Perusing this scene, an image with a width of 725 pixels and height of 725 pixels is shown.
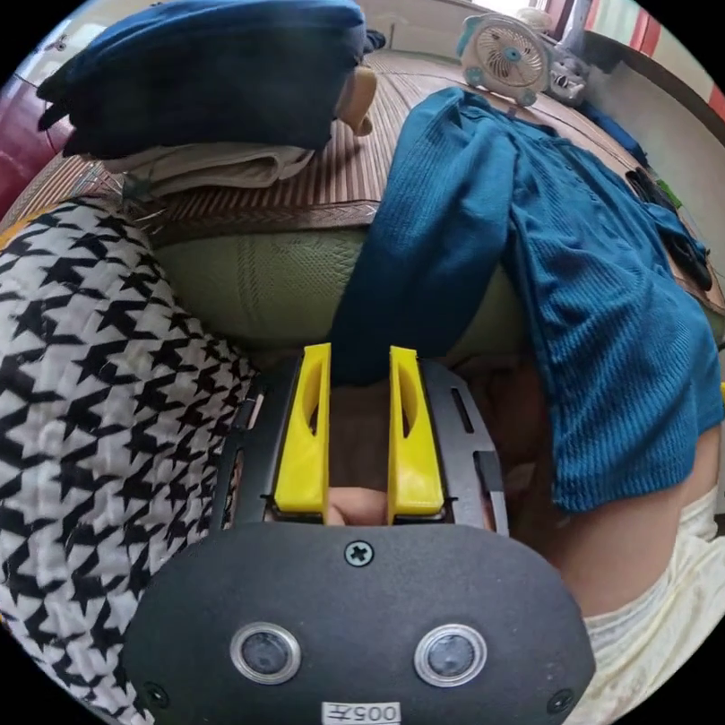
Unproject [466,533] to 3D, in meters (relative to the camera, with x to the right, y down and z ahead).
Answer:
(0.025, 0.041, 0.049)

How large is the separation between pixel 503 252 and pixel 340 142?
0.243 m

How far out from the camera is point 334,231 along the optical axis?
20.5 cm

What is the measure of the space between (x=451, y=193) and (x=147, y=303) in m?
0.263

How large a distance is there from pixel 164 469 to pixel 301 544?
0.140 metres

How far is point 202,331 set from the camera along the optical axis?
182mm

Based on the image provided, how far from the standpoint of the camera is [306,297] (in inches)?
8.37

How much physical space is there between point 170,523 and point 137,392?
9.0 cm

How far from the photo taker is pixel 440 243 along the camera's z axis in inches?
7.96

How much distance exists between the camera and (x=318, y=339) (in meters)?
0.247

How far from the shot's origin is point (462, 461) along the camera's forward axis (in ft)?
0.238

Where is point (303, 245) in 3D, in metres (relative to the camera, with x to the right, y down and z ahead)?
(-0.051, -0.100, 0.200)

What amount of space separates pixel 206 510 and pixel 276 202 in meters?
0.283

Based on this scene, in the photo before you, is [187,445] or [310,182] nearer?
[187,445]

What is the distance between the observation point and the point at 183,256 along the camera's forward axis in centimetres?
18.2

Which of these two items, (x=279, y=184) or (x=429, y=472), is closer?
(x=429, y=472)

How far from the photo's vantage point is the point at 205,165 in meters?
0.166

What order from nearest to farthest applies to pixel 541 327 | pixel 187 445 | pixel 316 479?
pixel 316 479, pixel 187 445, pixel 541 327

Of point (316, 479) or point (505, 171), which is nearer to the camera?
point (316, 479)

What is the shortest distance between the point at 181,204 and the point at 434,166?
0.278 metres

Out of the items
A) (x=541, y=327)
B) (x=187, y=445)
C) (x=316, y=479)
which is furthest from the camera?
(x=541, y=327)

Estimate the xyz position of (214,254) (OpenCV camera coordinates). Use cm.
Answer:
(-13.0, -9.5, 18.8)

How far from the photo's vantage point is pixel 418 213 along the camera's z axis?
198mm
